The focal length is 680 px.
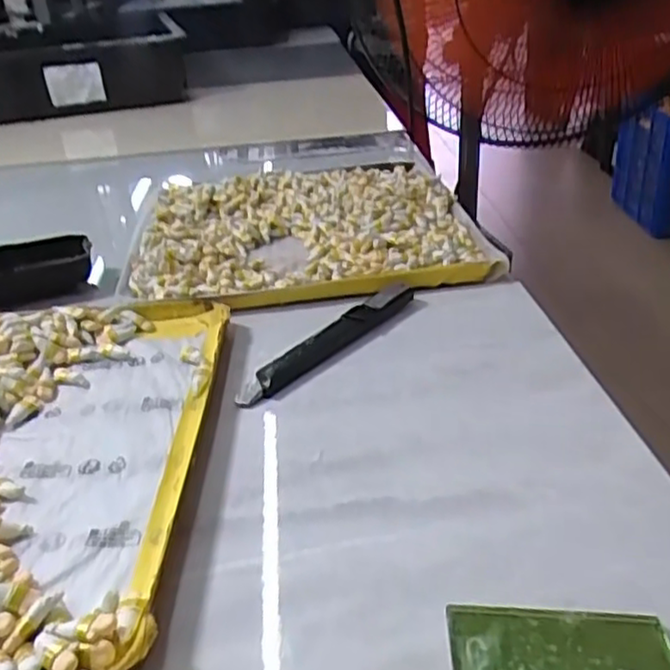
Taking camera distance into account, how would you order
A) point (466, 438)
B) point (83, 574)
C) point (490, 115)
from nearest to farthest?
1. point (83, 574)
2. point (466, 438)
3. point (490, 115)

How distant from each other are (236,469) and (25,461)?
0.09 meters

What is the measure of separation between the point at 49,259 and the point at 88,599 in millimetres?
286

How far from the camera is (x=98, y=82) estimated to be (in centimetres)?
87.9

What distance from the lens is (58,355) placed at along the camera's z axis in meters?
0.36

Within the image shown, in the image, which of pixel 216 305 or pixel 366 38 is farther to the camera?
pixel 366 38

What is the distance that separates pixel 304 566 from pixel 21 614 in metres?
0.09

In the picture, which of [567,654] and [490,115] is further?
[490,115]

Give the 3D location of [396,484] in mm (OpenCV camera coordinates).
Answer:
(25, 60, 274)

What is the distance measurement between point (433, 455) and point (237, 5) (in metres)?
1.25

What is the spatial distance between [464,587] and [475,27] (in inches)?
36.13

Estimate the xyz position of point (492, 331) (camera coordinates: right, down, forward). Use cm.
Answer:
(8.7, -0.2, 37.9)

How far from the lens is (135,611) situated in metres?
0.22

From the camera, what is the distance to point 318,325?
38.8cm

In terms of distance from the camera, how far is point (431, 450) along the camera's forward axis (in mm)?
293

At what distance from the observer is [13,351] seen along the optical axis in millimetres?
353

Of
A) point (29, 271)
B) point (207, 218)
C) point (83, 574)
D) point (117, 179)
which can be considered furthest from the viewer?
point (117, 179)

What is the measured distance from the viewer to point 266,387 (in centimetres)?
33.1

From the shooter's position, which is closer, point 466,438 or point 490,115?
point 466,438

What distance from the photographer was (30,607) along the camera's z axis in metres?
0.22

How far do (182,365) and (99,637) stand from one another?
0.549 ft

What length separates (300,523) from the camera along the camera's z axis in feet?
0.85

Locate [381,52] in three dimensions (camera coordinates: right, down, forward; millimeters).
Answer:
(49, -301, 728)
